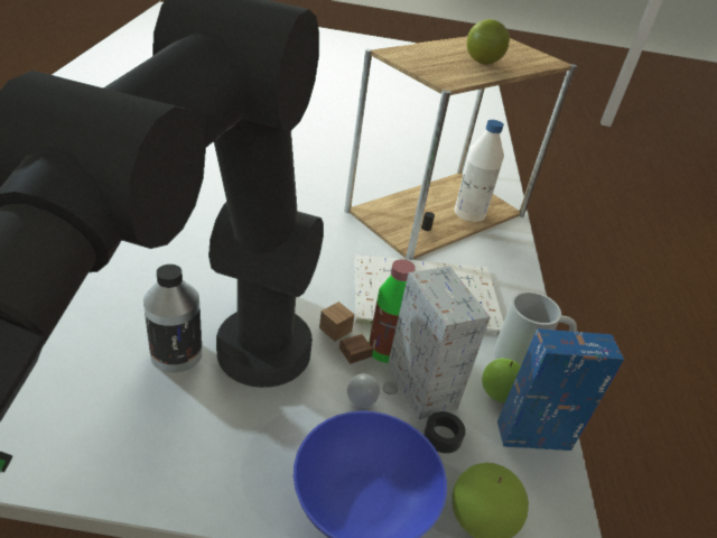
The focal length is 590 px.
(1) Depth order question: does the bowl located at (369, 478) come after the point at (290, 73) going away from the camera? True or false?
Solution: true
(2) Estimate how far from the lens the bottle located at (481, 174) is.
Solution: 108.3 cm
(3) Taking the point at (251, 257) as the closer one, how much farther is the ball located at (487, 42)?
Solution: 24.8 cm
